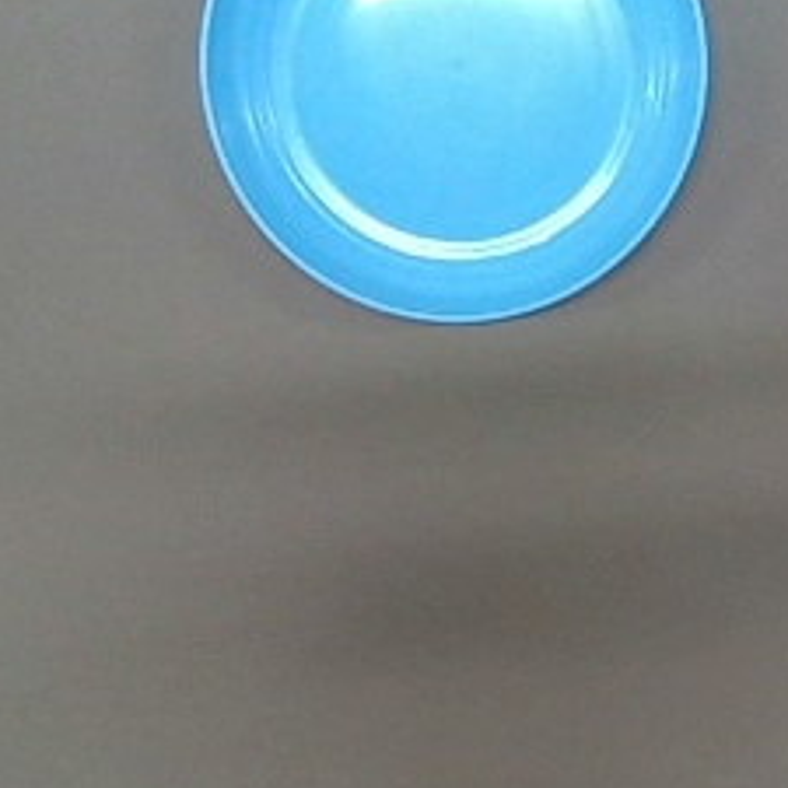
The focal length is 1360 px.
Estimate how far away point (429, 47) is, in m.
0.543
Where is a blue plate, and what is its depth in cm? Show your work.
Location: (453, 36)
Edge pixels: (204, 64), (705, 64)
Size in the image = 705 − 204 = 501 px
Actual size ≈ 19.6 cm
Distance from the camera = focal length × actual size ÷ size in the image = 1360 × 19.6 ÷ 501 = 53.2 cm
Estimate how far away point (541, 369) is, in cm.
57.4
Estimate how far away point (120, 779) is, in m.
0.616
